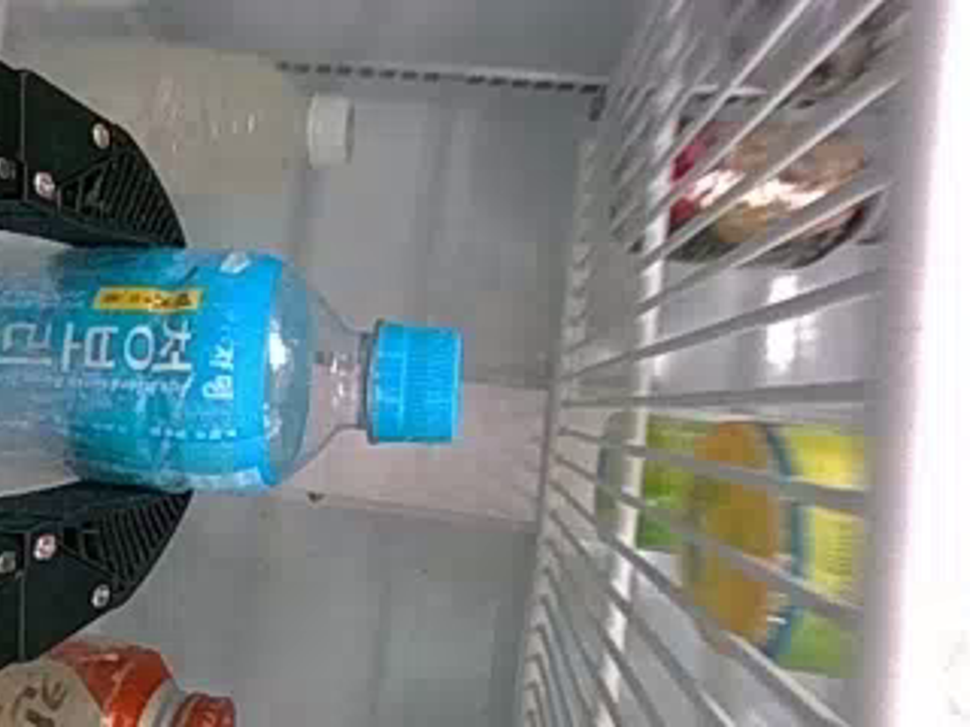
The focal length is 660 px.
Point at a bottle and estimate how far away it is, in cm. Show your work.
Pixel: (156, 368)
Edges: (150, 485), (159, 249)
Span in the image = sqrt((159 - 150)**2 + (485 - 249)**2) = 236 px
Physical span ~ 6.0 cm
Distance from the camera = focal length * physical span / span in the image = 660 * 6.0 / 236 = 16.8 cm
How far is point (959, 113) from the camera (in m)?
0.083
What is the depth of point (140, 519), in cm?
16.1
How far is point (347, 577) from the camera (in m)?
0.429
